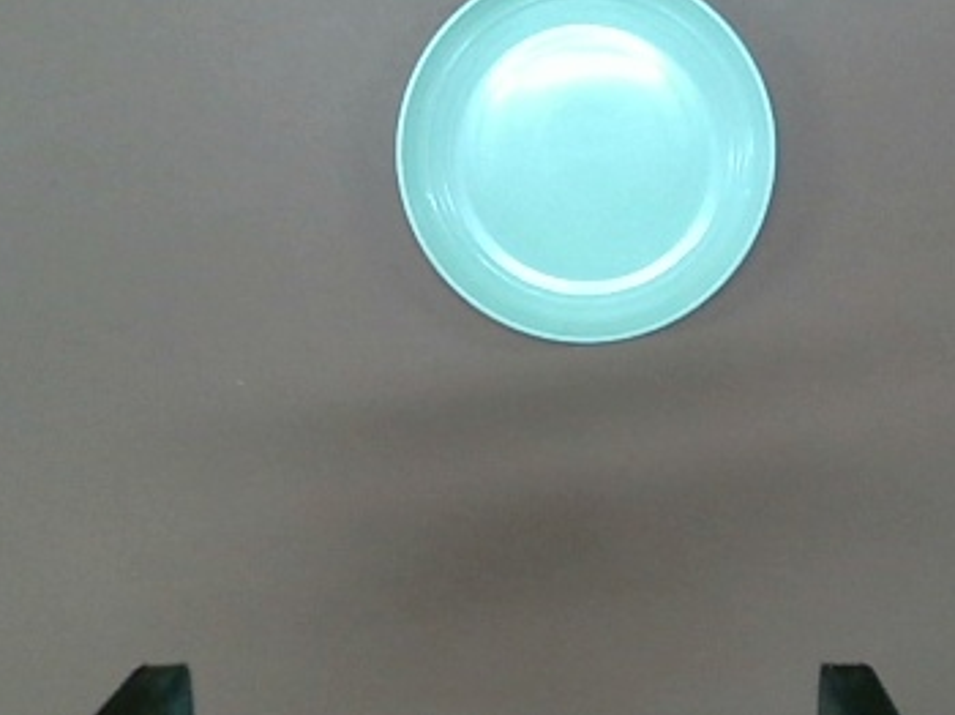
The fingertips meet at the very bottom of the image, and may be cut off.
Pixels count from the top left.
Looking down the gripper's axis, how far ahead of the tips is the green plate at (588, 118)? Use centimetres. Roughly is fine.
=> 41cm
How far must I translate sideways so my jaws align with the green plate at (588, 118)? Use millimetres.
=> 16mm to the right
